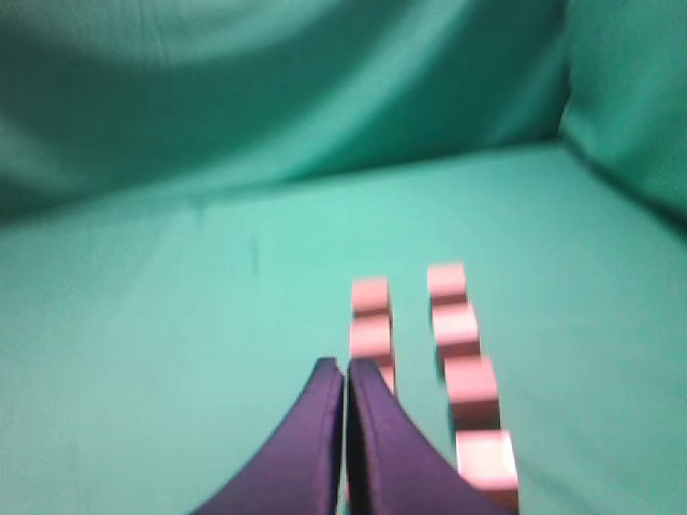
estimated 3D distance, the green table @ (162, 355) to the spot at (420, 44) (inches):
17.6
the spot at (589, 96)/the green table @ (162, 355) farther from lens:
spot at (589, 96)
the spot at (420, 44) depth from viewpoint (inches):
24.8
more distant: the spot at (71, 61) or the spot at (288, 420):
spot at (71, 61)
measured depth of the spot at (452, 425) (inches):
13.3
